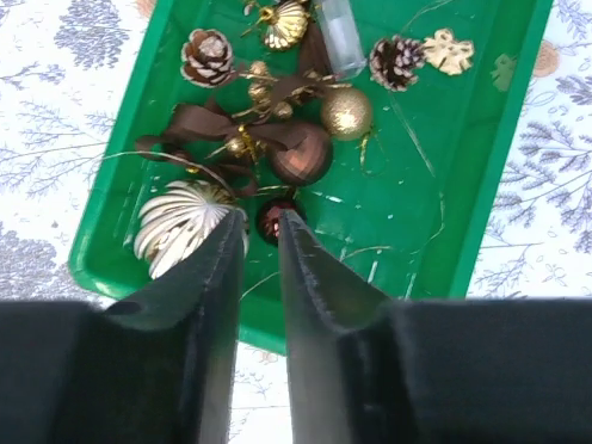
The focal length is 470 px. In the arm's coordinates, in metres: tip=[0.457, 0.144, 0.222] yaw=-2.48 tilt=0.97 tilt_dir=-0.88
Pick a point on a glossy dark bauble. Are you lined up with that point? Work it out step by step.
Glossy dark bauble: pixel (267, 217)
Where the gripper would land if it went straight down: (274, 216)
Error right in the picture ≈ -0.005 m
Error up in the picture ≈ 0.000 m
Picture right, in the arm's axes = (cos(yaw), sin(yaw)) = (cos(-2.48), sin(-2.48)) = (-0.789, -0.614)
Picture up, in the arm's axes = (-sin(yaw), cos(yaw)) = (0.614, -0.789)
Move = error right × picture right + error up × picture up = -0.005 × (-0.789, -0.614) + 0.000 × (0.614, -0.789) = (0.004, 0.003) m
New position = tip + move = (0.457, 0.144) + (0.004, 0.003) = (0.461, 0.147) m
Distance to move = √(0.004² + 0.003²) = 0.005 m
Lined up (within 0.02 m)? 0.005 < 0.02, so yes
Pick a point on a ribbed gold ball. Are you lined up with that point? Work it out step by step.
Ribbed gold ball: pixel (347, 109)
Where the gripper would land if it went straight down: (274, 216)
Error right in the picture ≈ 0.051 m
Error up in the picture ≈ 0.074 m
Picture right, in the arm's axes = (cos(yaw), sin(yaw)) = (cos(-2.48), sin(-2.48)) = (-0.789, -0.614)
Picture up, in the arm's axes = (-sin(yaw), cos(yaw)) = (0.614, -0.789)
Move = error right × picture right + error up × picture up = 0.051 × (-0.789, -0.614) + 0.074 × (0.614, -0.789) = (0.005, -0.090) m
New position = tip + move = (0.457, 0.144) + (0.005, -0.090) = (0.462, 0.054) m
Distance to move = √(0.005² + (-0.090)²) = 0.090 m
Lined up (within 0.02 m)? 0.090 ≥ 0.02, so no
